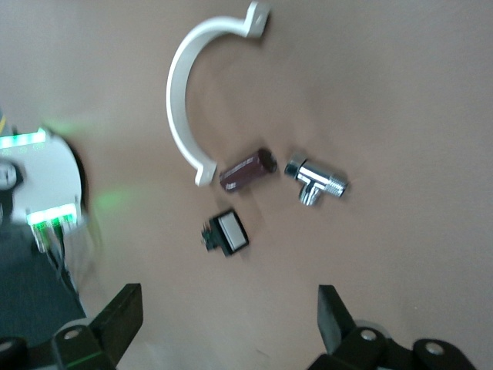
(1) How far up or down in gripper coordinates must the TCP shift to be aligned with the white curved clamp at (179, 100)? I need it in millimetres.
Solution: 151 millimetres up
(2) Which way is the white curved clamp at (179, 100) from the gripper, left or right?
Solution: left
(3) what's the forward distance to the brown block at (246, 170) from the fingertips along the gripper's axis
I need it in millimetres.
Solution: 154 millimetres
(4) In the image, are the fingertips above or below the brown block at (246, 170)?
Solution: below
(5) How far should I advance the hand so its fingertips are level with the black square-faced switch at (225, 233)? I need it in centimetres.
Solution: 18.2 centimetres
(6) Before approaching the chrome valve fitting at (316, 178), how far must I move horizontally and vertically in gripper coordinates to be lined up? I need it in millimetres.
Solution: 73 millimetres to the right, then 61 millimetres up
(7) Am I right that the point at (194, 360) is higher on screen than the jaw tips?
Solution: no
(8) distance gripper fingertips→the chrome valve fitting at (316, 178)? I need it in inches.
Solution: 6.0 inches
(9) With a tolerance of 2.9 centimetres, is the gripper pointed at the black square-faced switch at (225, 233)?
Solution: yes
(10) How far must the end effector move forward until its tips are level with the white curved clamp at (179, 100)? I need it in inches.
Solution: 8.4 inches
